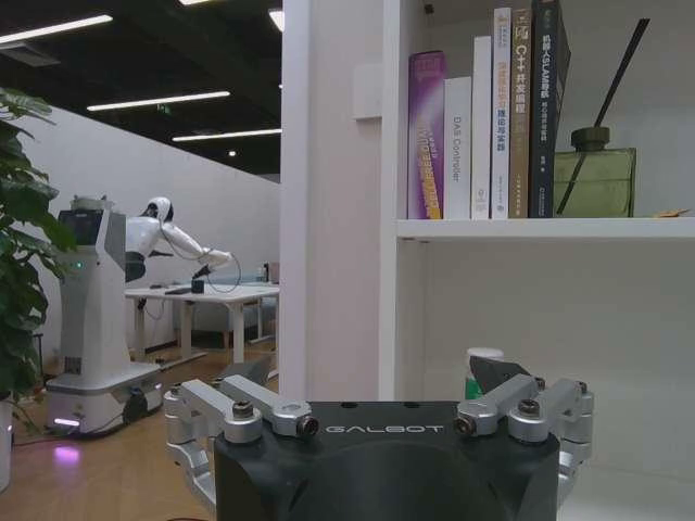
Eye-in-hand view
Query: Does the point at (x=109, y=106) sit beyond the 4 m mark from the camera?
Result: Yes
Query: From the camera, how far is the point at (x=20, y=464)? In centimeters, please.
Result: 204.2 cm
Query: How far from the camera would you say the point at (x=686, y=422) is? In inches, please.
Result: 22.8 in
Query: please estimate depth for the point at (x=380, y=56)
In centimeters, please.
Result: 70.2 cm
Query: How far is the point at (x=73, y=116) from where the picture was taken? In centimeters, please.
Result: 348.1 cm
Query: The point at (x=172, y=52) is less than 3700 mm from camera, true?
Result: No
